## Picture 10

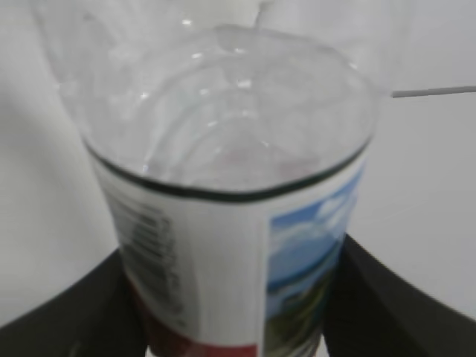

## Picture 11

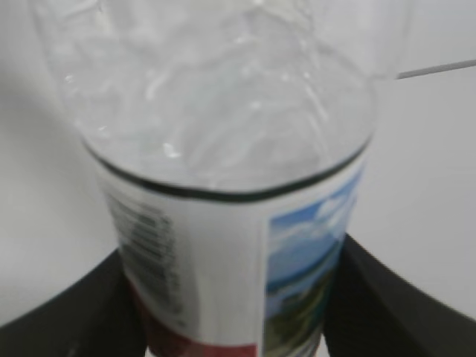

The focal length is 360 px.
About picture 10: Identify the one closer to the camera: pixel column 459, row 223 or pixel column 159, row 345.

pixel column 159, row 345

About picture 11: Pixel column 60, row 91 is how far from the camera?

22.1 centimeters

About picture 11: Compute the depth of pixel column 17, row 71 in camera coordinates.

19.9 centimeters

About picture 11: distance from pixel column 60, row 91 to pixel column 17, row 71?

2.6 centimeters

